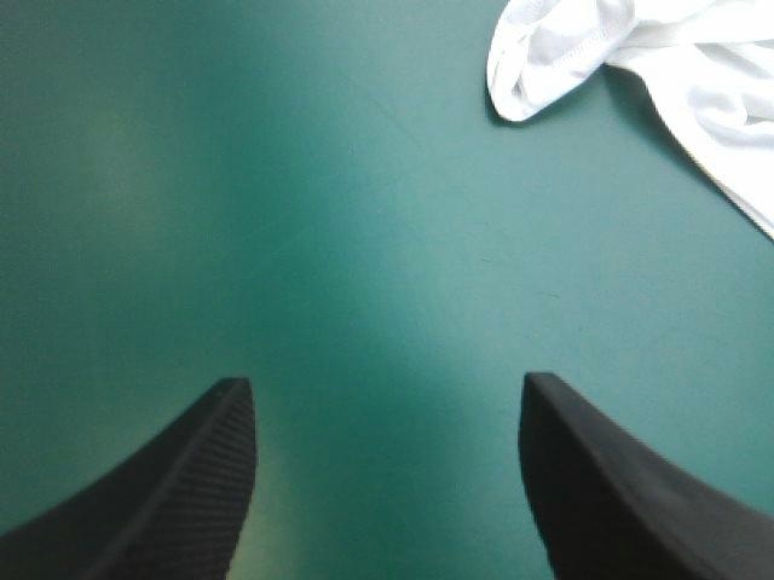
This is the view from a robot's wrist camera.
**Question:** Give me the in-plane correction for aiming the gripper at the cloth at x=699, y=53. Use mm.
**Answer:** 192 mm to the right, 60 mm up.

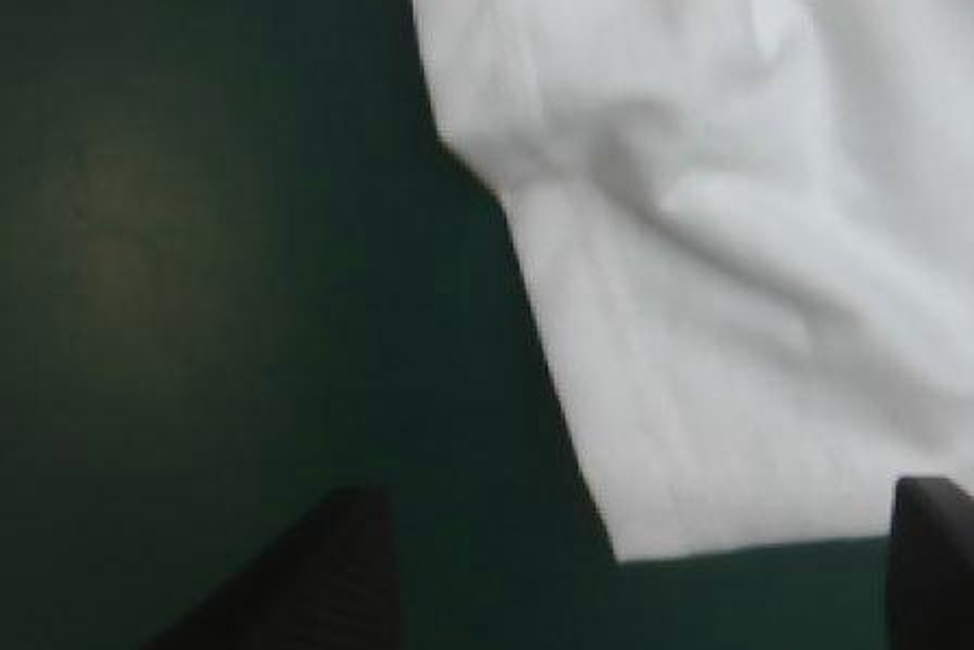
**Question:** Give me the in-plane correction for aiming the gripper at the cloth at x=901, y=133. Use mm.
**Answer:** 53 mm to the right, 22 mm up.

